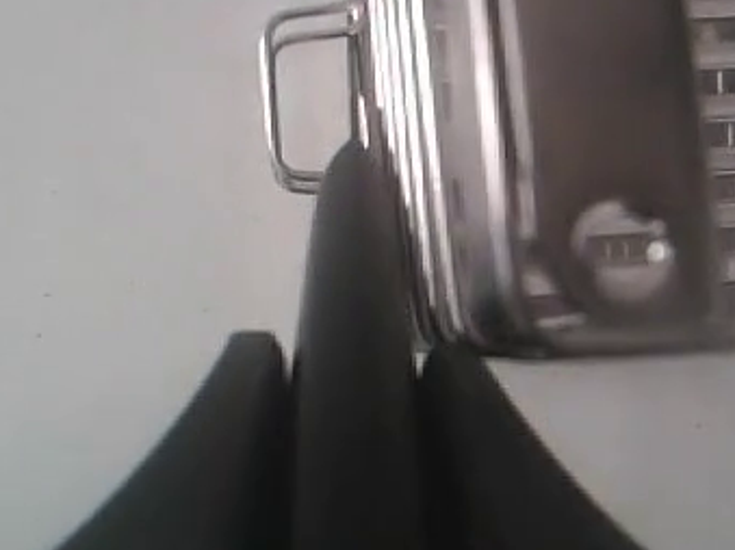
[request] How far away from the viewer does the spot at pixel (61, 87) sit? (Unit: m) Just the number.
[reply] 0.285
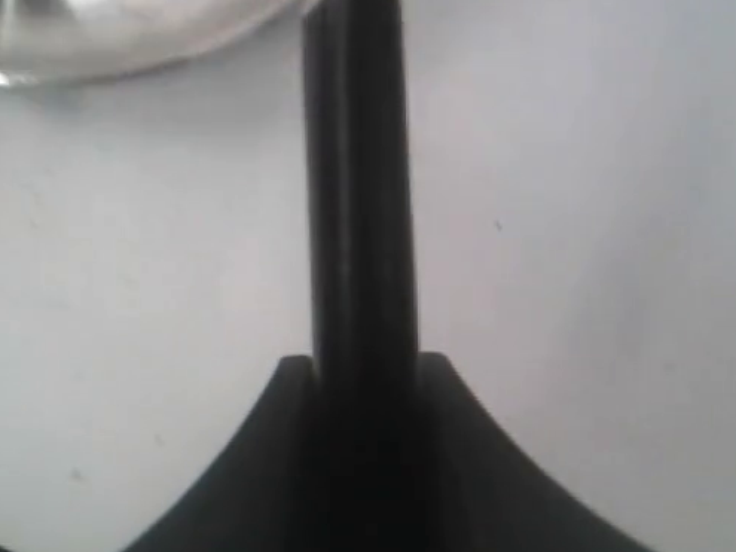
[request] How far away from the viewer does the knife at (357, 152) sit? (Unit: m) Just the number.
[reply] 0.100
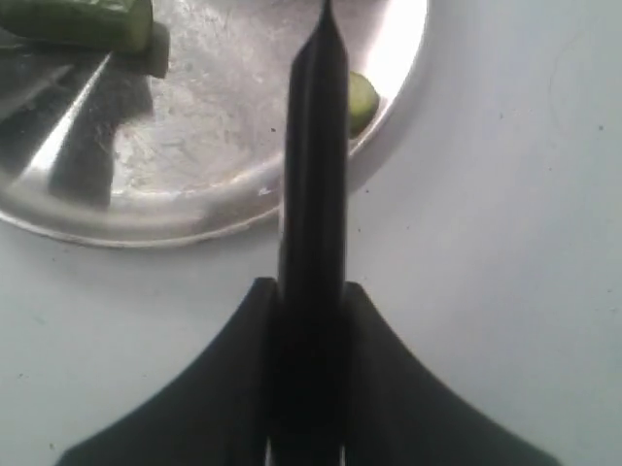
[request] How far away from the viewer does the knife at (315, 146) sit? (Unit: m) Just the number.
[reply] 0.101
